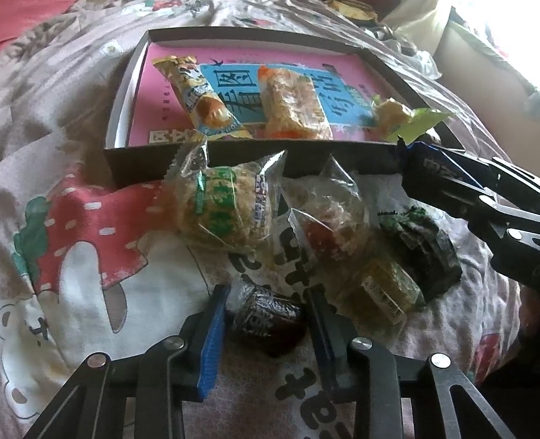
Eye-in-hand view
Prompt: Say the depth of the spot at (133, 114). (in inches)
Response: 7

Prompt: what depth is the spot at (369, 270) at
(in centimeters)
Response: 13

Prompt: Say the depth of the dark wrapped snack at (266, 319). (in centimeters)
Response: 10

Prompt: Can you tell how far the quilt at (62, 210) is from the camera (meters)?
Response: 0.11

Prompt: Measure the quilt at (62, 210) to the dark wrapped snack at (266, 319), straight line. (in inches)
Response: 5

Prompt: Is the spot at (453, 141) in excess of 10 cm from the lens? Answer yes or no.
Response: yes

